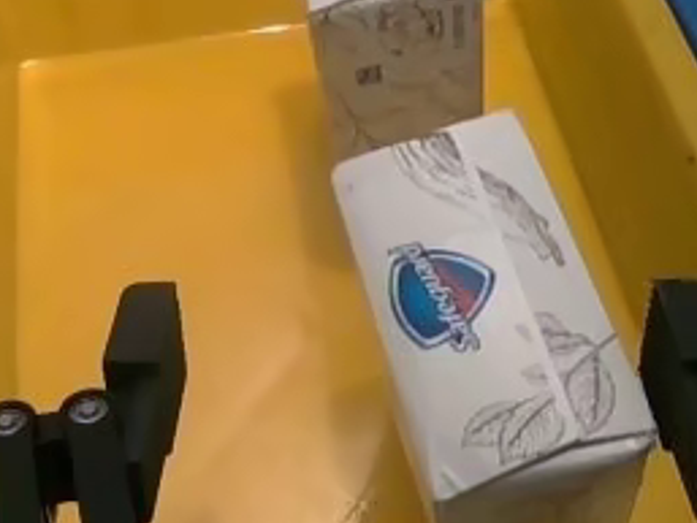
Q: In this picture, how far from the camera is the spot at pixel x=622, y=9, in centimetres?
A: 26.0 centimetres
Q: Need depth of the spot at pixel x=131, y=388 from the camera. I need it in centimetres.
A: 16.5 centimetres
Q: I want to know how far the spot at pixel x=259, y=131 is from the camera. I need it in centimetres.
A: 32.2 centimetres
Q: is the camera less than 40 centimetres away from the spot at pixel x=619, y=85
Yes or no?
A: yes
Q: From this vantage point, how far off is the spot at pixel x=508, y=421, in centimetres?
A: 15.3 centimetres
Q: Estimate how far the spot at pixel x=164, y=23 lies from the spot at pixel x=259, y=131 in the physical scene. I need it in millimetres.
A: 48 millimetres
